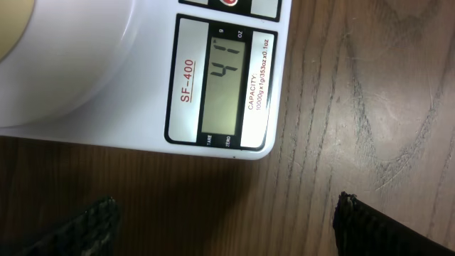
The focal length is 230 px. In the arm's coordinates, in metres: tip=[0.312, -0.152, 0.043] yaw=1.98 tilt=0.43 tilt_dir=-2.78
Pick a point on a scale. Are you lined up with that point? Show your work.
Scale: at (143, 75)
Where the gripper would land: (225, 179)
Error right in the image ≈ -0.044 m
Error up in the image ≈ 0.060 m
Image right, in the arm's axes = (cos(yaw), sin(yaw)) = (cos(1.98), sin(1.98)) = (-0.398, 0.917)
Image up, in the arm's axes = (-sin(yaw), cos(yaw)) = (-0.917, -0.398)
Move = error right × image right + error up × image up = -0.044 × (-0.398, 0.917) + 0.060 × (-0.917, -0.398) = (-0.038, -0.064) m
New position = tip + move = (0.312, -0.152) + (-0.038, -0.064) = (0.274, -0.216) m
Distance to move = √((-0.038)² + (-0.064)²) = 0.074 m
Lined up (within 0.02 m)? 0.074 ≥ 0.02, so no
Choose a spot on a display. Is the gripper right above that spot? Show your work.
Display: at (226, 57)
Where the gripper would land: (225, 179)
Error right in the image ≈ -0.001 m
Error up in the image ≈ 0.071 m
Image right, in the arm's axes = (cos(yaw), sin(yaw)) = (cos(1.98), sin(1.98)) = (-0.398, 0.917)
Image up, in the arm's axes = (-sin(yaw), cos(yaw)) = (-0.917, -0.398)
Move = error right × image right + error up × image up = -0.001 × (-0.398, 0.917) + 0.071 × (-0.917, -0.398) = (-0.065, -0.029) m
New position = tip + move = (0.312, -0.152) + (-0.065, -0.029) = (0.247, -0.181) m
Distance to move = √((-0.065)² + (-0.029)²) = 0.071 m
Lined up (within 0.02 m)? 0.071 ≥ 0.02, so no
